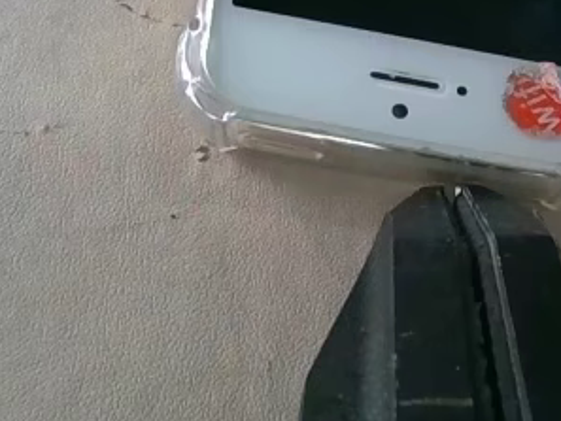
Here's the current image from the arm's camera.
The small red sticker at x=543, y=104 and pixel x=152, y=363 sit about six centimetres from each other.
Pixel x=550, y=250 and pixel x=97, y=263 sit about six centimetres from each other.
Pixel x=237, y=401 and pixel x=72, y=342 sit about two centimetres from each other.
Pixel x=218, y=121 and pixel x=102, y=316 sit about three centimetres from each other.
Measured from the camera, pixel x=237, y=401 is nine centimetres away.
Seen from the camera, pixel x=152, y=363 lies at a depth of nine centimetres.
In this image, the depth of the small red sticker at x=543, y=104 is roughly ten centimetres.
